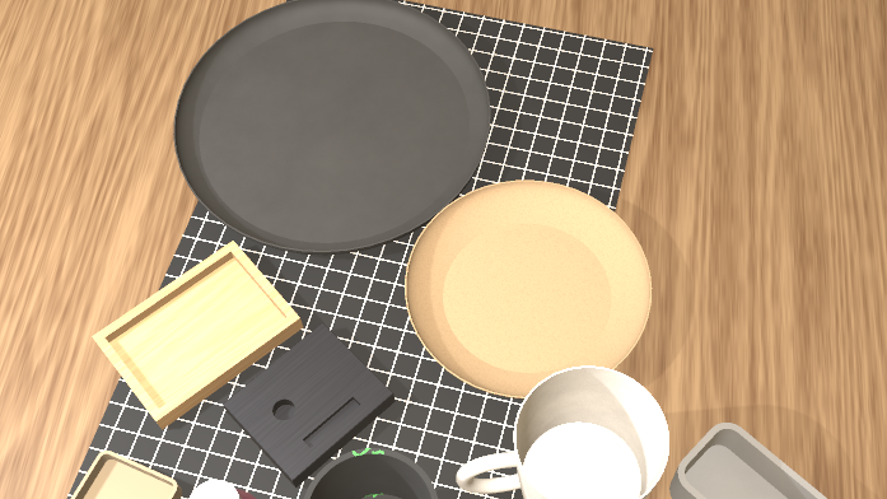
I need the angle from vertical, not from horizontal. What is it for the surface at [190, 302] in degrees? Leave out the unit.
90
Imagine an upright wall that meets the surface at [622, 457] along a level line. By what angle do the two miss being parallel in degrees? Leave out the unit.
90
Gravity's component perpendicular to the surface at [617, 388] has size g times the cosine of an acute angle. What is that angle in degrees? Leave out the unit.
86
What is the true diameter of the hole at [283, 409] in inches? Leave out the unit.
0.6
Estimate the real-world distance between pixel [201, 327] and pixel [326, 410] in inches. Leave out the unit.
4.7
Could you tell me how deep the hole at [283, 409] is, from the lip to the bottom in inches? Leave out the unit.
0.4
